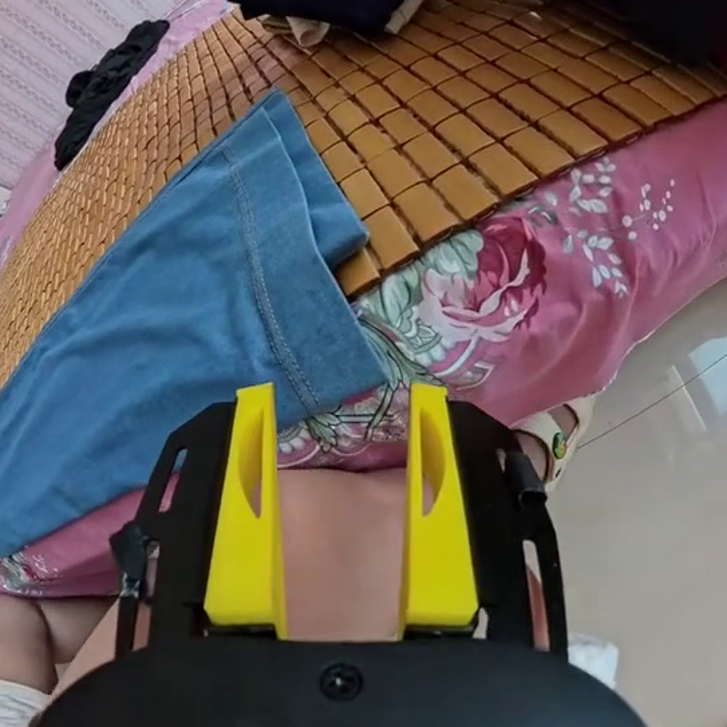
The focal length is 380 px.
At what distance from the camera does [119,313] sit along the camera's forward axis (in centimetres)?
28.3

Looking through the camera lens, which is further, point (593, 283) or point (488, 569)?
point (593, 283)

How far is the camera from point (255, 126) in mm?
261

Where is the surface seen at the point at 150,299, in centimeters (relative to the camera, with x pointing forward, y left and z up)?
(26.5, 16.6, 5.2)

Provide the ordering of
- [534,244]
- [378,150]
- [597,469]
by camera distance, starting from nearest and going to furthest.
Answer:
1. [534,244]
2. [378,150]
3. [597,469]

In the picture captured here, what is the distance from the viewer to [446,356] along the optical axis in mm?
196

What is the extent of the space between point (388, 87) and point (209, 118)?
0.750ft

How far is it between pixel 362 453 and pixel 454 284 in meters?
0.115

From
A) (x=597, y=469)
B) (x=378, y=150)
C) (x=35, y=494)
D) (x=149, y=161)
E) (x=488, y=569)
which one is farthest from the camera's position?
(x=597, y=469)

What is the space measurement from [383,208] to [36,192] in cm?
132.2

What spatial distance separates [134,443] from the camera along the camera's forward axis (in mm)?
232

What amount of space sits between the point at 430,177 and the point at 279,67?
27.5 centimetres

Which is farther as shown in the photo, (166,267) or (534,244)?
(166,267)

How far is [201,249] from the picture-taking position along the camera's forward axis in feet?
0.820

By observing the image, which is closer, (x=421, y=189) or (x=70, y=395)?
(x=421, y=189)

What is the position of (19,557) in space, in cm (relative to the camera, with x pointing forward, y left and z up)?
(32.1, 45.1, -24.9)

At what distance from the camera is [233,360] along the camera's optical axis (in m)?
0.201

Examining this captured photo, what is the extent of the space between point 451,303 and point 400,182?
79 mm

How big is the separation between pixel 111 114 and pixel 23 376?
68.5 centimetres

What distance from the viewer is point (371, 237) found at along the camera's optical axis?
20.2 centimetres

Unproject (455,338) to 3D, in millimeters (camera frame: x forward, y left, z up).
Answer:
(194, -48, 14)

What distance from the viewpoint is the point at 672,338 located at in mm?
551

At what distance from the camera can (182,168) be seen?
0.317m
